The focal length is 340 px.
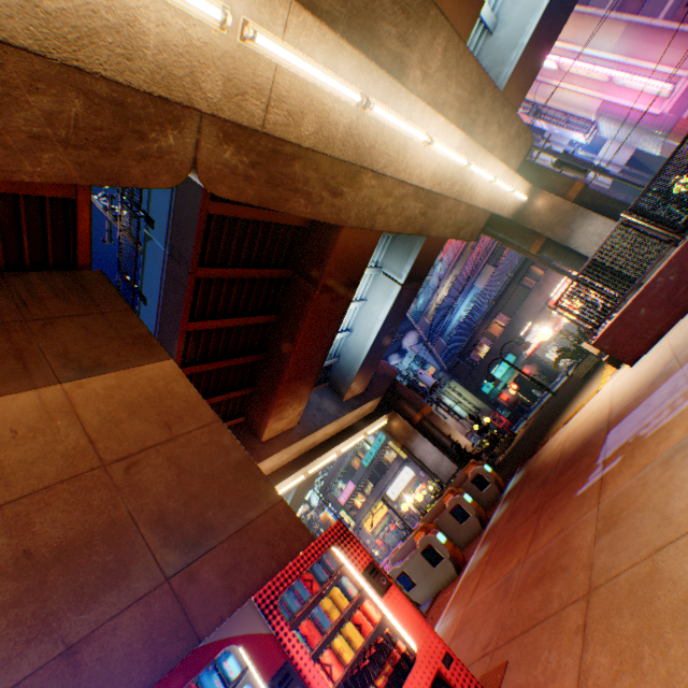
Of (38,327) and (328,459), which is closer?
(38,327)

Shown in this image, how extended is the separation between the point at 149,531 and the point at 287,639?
1907 millimetres

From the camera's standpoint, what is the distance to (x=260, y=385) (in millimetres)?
13766

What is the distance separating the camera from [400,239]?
1470 cm

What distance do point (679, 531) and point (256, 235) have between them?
10.1 meters

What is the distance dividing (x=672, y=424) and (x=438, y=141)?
23.3 ft

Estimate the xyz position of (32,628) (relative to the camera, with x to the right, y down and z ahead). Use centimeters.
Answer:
(-251, 229, 278)

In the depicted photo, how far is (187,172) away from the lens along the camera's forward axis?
237 inches

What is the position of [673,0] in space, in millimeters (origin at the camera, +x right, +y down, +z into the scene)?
(19321, -20140, 20172)

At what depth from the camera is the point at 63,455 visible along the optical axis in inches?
154

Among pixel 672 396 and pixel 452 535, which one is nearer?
pixel 672 396

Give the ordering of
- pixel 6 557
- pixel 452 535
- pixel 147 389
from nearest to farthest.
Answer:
1. pixel 6 557
2. pixel 147 389
3. pixel 452 535

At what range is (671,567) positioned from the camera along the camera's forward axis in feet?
8.18

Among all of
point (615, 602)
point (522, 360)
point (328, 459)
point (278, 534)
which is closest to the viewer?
point (615, 602)

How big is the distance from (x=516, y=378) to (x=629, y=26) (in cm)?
2492

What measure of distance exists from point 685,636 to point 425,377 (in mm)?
23634

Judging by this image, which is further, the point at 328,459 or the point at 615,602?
the point at 328,459

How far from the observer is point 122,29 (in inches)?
131

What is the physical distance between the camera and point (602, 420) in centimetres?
674

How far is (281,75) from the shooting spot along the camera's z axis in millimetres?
4629

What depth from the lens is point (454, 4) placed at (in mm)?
7855

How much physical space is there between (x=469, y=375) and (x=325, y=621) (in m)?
30.7

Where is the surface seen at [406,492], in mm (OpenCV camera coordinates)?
(7227, 17110, 39531)
